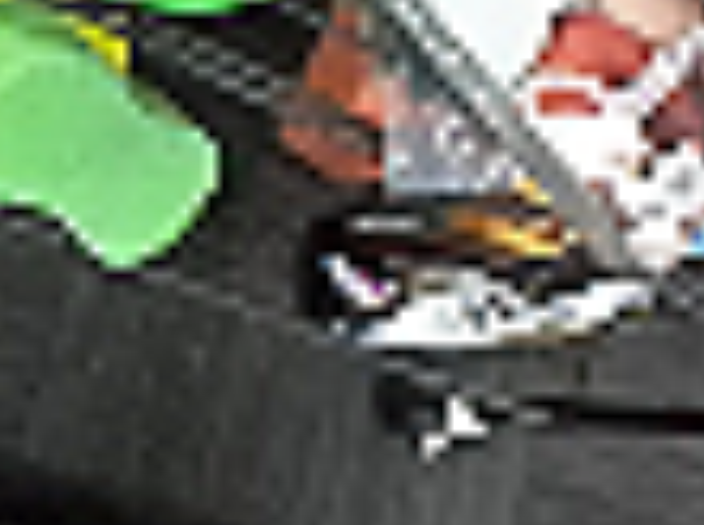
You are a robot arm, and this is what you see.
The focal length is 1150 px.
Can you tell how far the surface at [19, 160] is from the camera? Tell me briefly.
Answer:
From the viewpoint of this photo, the surface at [19, 160] is 673 mm away.
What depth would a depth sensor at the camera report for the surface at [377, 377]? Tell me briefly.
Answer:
From the lens, the surface at [377, 377] is about 1276 mm away.
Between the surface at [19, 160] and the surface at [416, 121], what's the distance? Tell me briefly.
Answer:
Measured in 3D, the distance from the surface at [19, 160] to the surface at [416, 121] is 270 mm.
